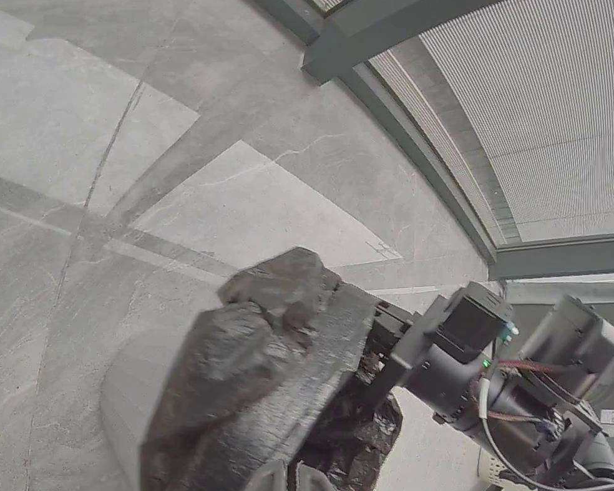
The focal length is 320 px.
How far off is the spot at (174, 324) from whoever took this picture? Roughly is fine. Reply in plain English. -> Roughly 39 centimetres.
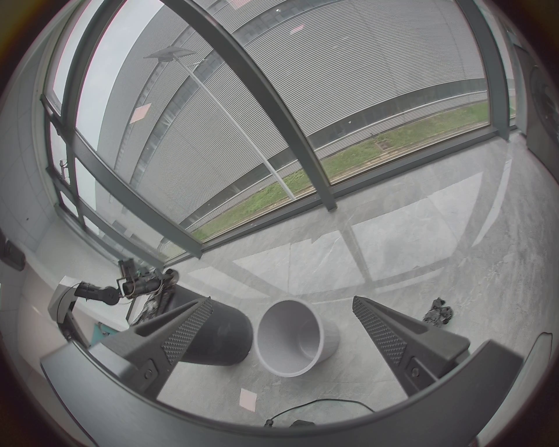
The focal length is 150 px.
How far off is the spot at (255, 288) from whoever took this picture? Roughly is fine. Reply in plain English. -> Roughly 85 centimetres.
